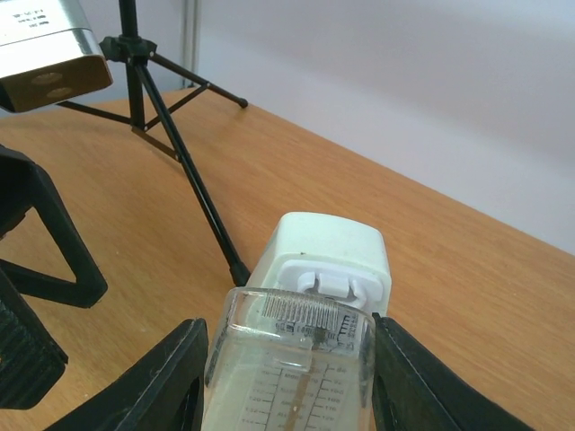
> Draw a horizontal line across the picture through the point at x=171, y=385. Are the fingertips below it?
No.
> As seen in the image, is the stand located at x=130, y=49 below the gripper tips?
No.
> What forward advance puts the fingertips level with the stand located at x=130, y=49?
Approximately 38.6 cm.
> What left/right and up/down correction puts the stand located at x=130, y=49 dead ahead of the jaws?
18.8 cm to the left, 6.5 cm up.
